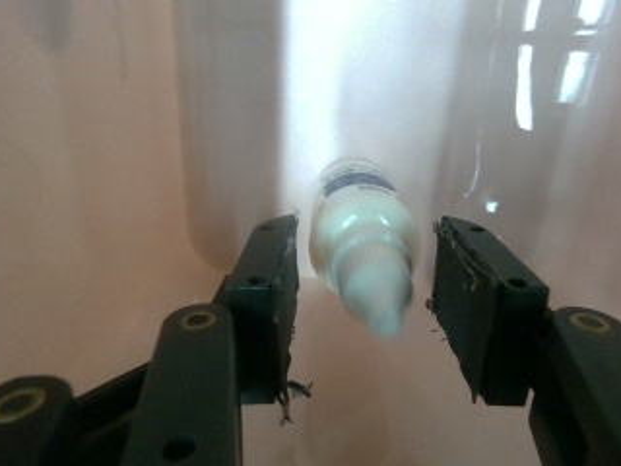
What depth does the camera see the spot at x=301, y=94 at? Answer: About 5.8 inches.
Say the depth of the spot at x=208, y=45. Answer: About 5.6 inches.
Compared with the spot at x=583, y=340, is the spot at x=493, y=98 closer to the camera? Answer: No.
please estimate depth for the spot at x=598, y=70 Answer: About 5.5 inches.
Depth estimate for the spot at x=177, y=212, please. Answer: About 6.5 inches.
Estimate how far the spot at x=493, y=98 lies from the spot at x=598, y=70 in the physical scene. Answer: About 1.4 inches.
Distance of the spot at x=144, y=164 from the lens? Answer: About 5.9 inches.
